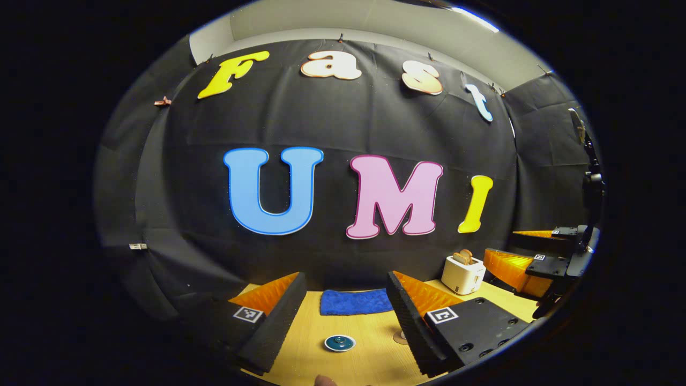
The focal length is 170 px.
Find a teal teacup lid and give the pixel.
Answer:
[338, 343]

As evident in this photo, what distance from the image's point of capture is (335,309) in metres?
0.49

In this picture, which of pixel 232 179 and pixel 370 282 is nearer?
pixel 232 179

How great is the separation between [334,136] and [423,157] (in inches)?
12.74

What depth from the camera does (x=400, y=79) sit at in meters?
0.54

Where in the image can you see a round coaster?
(399, 337)

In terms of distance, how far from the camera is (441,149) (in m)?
0.56

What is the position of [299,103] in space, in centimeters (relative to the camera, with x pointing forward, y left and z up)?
(50.6, 15.1, 37.0)

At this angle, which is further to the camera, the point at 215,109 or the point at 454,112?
the point at 454,112

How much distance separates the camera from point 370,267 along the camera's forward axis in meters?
0.60

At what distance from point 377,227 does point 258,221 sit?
0.40 m

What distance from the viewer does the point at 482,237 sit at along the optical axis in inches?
24.51

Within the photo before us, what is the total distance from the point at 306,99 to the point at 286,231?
1.709 ft

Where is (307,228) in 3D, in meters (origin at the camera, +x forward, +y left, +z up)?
(0.542, 0.115, -0.118)

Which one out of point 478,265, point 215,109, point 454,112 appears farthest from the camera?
point 454,112

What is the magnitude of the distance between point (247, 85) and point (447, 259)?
1.21m

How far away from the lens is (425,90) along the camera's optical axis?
1.794 ft

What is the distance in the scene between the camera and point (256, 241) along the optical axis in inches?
20.75

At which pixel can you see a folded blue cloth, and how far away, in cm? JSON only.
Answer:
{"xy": [356, 302], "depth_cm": 53.6}

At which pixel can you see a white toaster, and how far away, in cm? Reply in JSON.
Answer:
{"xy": [463, 273], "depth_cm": 50.5}

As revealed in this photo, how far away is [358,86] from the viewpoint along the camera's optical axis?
20.59 inches
